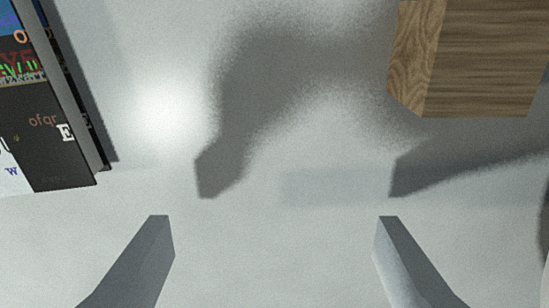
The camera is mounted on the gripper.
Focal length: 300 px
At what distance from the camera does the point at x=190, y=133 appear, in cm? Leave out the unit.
10.0
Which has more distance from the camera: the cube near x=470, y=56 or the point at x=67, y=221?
point at x=67, y=221
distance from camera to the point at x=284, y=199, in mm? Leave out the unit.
112
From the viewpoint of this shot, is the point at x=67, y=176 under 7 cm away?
No
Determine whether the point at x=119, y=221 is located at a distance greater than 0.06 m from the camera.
Yes
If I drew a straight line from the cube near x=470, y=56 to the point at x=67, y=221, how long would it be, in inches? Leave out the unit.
5.5
